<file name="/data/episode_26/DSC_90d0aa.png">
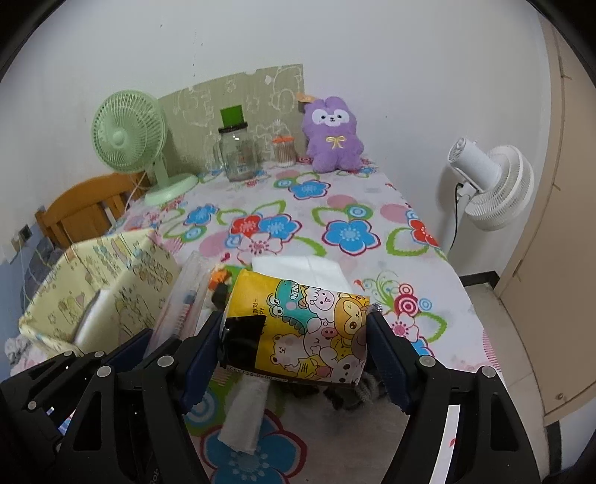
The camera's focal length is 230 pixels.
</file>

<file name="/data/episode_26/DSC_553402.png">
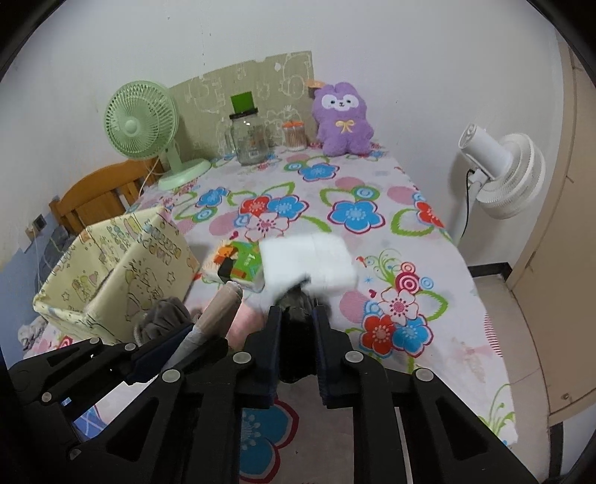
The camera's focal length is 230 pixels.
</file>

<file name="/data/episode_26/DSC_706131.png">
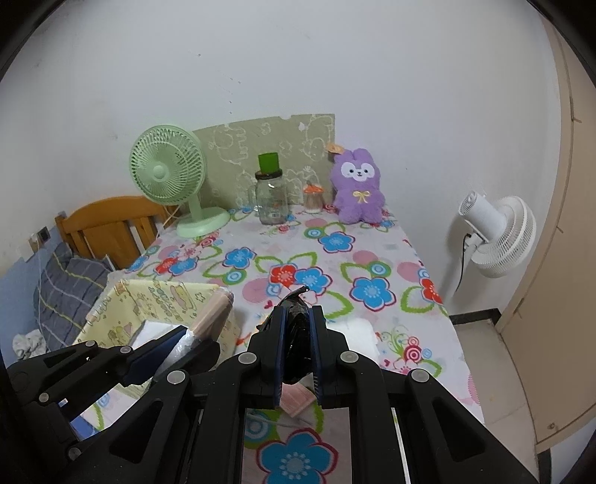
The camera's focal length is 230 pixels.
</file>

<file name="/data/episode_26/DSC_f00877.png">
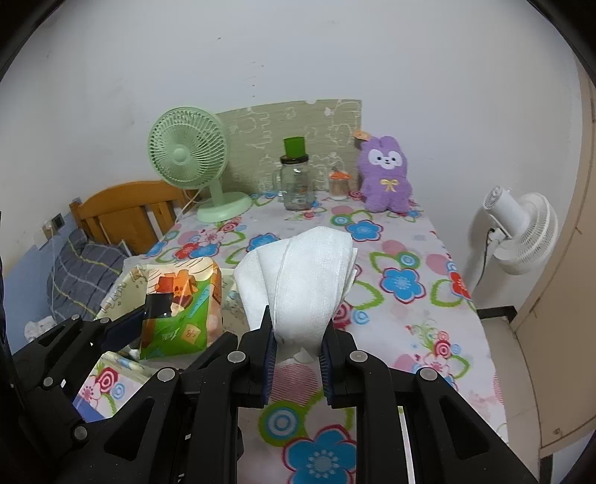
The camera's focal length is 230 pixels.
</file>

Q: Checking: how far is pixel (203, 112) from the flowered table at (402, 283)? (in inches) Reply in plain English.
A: Straight line: 20.5 inches.
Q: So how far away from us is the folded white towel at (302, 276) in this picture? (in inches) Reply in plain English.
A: Roughly 4.1 inches.
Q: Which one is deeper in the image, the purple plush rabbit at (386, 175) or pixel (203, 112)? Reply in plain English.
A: The purple plush rabbit at (386, 175), by depth.
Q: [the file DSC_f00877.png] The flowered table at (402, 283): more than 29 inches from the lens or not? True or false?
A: false
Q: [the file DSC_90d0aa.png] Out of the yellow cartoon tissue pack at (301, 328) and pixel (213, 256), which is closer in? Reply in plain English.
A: The yellow cartoon tissue pack at (301, 328), by the look of it.
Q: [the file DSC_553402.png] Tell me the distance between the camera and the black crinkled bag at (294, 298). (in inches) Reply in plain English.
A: 5.6 inches or so.
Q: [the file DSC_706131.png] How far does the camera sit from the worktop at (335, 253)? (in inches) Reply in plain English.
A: Looks like 18.7 inches.
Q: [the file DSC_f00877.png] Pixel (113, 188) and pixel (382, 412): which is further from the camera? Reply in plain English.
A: Pixel (113, 188), by depth.
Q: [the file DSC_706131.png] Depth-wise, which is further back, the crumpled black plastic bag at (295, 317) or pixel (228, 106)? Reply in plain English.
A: The more distant is pixel (228, 106).
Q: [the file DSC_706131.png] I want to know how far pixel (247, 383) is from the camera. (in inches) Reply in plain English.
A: The depth is 2.7 inches.
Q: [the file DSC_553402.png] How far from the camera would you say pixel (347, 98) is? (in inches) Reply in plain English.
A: Around 17.9 inches.
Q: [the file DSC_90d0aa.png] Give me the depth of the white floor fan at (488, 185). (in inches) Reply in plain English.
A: I'd estimate 17.7 inches.
